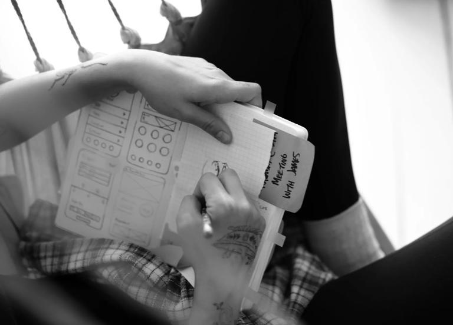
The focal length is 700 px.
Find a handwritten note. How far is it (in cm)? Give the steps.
Pixel: (288, 171)
Edges: (281, 208), (294, 136)
Size in the image = √((294 − 281)² + (208 − 136)²) = 73 px
Physical size ≈ 7.6 cm
Depth = focal length × physical size / size in the image = 700 × 7.6 / 73 = 72.9 cm
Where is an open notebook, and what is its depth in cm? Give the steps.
Pixel: (162, 172)
Edges: (66, 175), (309, 166)
Size in the image = √((309 − 66)² + (175 − 166)²) = 243 px
Physical size ≈ 27.2 cm
Depth = focal length × physical size / size in the image = 700 × 27.2 / 243 = 78.4 cm
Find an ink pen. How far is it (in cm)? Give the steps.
Pixel: (206, 224)
Edges: (204, 208), (209, 237)
Size in the image = √((209 − 204)² + (237 − 208)²) = 29 px
Physical size ≈ 2.9 cm
Depth = focal length × physical size / size in the image = 700 × 2.9 / 29 = 70.0 cm
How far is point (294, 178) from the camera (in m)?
0.731
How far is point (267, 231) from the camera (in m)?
0.738
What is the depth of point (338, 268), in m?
0.920
